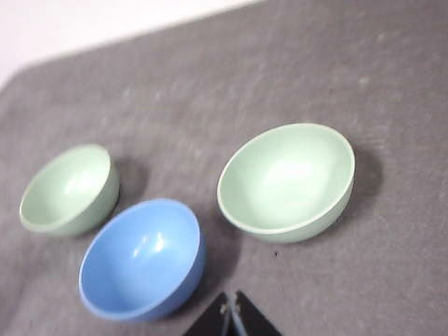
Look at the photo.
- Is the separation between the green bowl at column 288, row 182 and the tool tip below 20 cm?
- Nope
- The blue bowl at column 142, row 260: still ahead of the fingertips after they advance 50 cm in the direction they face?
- Nope
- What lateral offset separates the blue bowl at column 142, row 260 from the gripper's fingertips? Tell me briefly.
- Just about 9.9 cm left.
